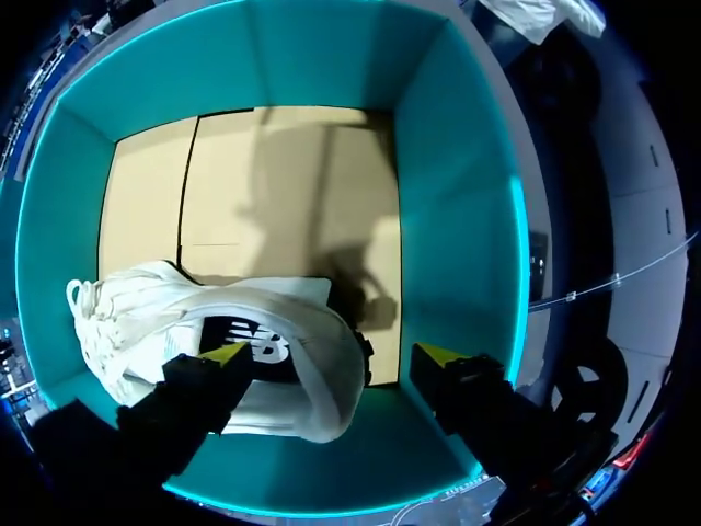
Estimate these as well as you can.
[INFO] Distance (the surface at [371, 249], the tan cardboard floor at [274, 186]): 0.106 m
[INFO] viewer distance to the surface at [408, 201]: 0.192 m
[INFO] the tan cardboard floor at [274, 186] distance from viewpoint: 0.198 m
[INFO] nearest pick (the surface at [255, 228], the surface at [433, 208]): the surface at [433, 208]
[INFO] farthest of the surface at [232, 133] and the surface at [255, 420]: the surface at [232, 133]
